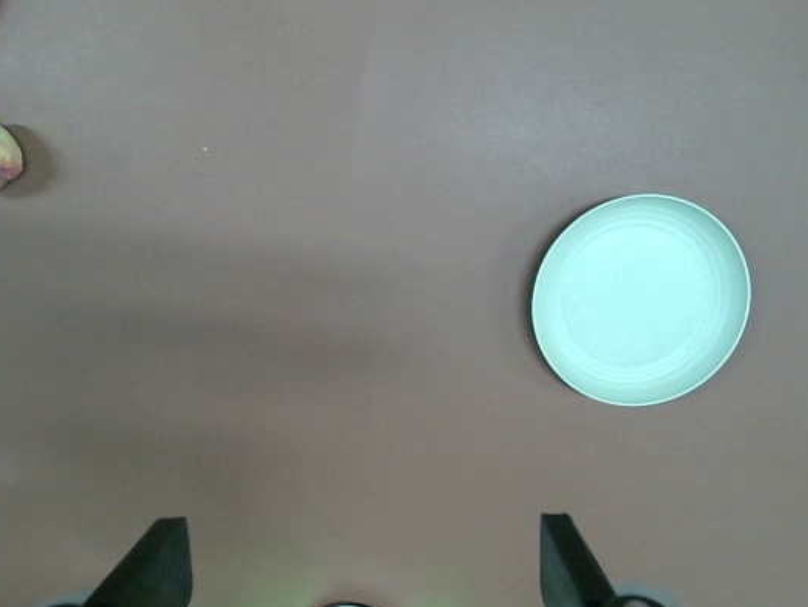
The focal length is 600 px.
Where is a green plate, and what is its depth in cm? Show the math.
Position in the image: (641, 288)
Endpoints: (562, 378), (719, 222)
Apparent size = sqrt((719 - 562)^2 + (378 - 222)^2) = 221 px
True size ≈ 22.6 cm
Depth = focal length * true size / apparent size = 600 * 22.6 / 221 = 61.4 cm
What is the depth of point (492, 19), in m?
0.581
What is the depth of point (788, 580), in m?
0.699
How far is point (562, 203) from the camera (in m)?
0.617
